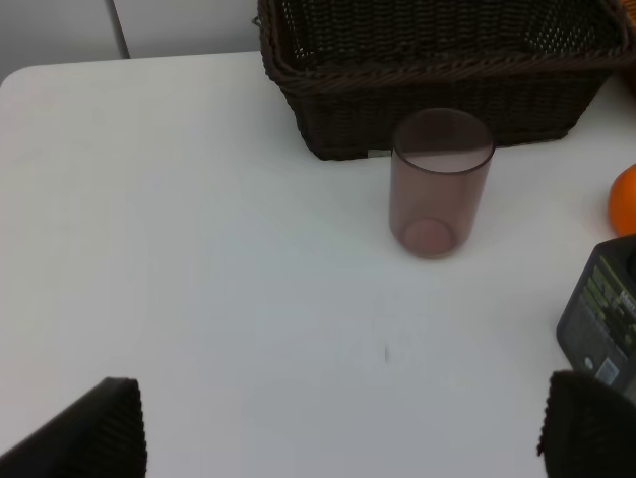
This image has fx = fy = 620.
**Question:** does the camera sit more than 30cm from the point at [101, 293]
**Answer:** Yes.

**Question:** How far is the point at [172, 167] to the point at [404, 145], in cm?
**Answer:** 23.2cm.

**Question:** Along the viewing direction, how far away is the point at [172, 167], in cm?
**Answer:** 56.0cm.

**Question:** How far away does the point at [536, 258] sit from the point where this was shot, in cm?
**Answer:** 47.9cm.

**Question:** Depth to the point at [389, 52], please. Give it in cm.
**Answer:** 65.8cm.

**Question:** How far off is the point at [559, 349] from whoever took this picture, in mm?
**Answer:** 427mm.

